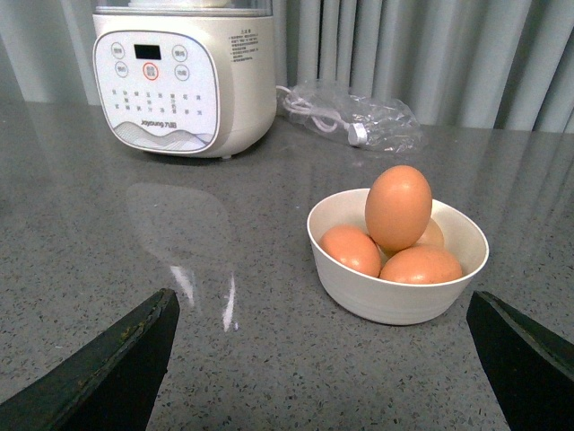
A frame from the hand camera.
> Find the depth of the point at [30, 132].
56.3 cm
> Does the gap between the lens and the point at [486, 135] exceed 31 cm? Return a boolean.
true
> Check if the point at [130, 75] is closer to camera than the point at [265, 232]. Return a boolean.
false
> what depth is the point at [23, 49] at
70.1 cm
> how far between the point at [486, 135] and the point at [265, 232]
45.8 cm
